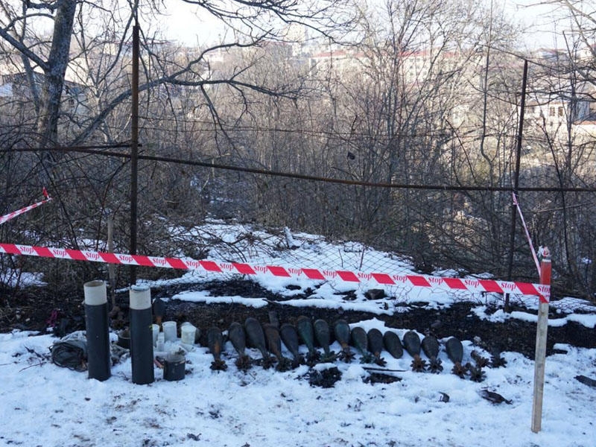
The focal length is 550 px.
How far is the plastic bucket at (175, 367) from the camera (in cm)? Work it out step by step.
Edges: (174, 354), (174, 381)
Actual span ≈ 20.7 cm
Span in pixels = 381 − 354 = 27 px
Depth = focal length × actual span / span in pixels = 550 × 20.7 / 27 = 421.7 cm
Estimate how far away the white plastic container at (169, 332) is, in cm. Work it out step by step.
Edges: (170, 321), (170, 341)
Actual span ≈ 18.5 cm
Span in pixels = 341 − 321 = 20 px
Depth = focal length × actual span / span in pixels = 550 × 18.5 / 20 = 508.8 cm
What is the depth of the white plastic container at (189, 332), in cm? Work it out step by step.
Edges: (188, 322), (188, 345)
Actual span ≈ 20.5 cm
Span in pixels = 345 − 322 = 23 px
Depth = focal length × actual span / span in pixels = 550 × 20.5 / 23 = 490.2 cm
